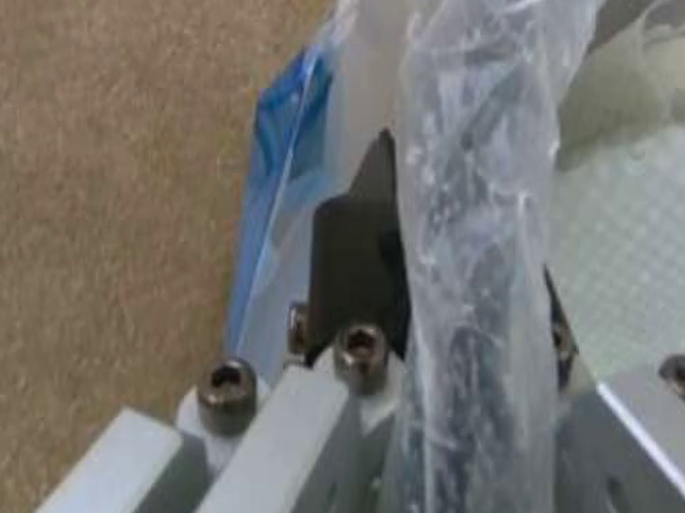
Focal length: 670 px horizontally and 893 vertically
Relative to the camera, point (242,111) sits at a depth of 0.405 metres.
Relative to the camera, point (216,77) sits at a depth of 0.404 metres.
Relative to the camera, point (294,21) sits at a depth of 0.427 metres.
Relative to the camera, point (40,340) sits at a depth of 0.349 metres.
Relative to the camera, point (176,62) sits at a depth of 0.397 metres.
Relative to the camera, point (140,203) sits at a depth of 0.376 metres.
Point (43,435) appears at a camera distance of 0.342 metres.
